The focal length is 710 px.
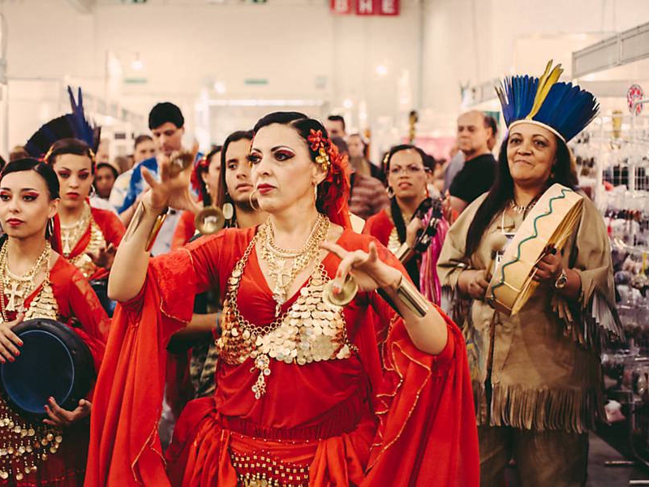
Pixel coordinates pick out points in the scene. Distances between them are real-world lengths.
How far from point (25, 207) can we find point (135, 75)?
57.4ft

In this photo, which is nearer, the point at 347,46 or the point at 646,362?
the point at 646,362

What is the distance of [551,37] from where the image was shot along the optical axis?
718 cm

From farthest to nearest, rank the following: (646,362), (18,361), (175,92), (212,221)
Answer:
(175,92)
(646,362)
(18,361)
(212,221)

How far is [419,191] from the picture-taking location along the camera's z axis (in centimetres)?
382

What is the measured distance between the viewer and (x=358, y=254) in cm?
159

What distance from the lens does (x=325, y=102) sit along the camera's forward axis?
63.9ft

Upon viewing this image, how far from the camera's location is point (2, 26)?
7.64 m

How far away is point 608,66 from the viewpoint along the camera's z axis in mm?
4300

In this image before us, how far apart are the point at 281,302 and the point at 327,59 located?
59.8ft

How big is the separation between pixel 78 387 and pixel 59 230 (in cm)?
67

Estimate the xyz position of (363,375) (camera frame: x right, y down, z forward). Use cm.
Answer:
(11, 37, 198)

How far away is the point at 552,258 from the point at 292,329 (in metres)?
1.09

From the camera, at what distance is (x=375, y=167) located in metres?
7.39

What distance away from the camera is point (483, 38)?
1249cm

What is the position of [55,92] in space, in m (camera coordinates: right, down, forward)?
(-2.76, -1.55, 7.15)

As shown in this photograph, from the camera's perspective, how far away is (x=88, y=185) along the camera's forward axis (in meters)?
3.63

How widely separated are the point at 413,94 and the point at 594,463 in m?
16.4

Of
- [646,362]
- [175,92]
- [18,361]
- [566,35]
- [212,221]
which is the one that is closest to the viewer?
[212,221]

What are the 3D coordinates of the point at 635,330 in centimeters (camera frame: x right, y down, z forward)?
(175, 49, 404)

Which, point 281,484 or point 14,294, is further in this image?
point 14,294

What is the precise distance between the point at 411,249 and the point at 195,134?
39.0ft

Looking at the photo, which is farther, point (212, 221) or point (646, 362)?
point (646, 362)
